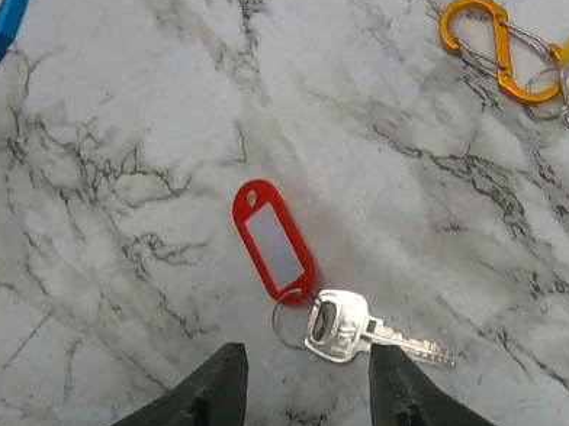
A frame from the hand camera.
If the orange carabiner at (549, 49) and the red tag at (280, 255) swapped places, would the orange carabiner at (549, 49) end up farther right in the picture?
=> No
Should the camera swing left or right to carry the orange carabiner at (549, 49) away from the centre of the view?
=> Left
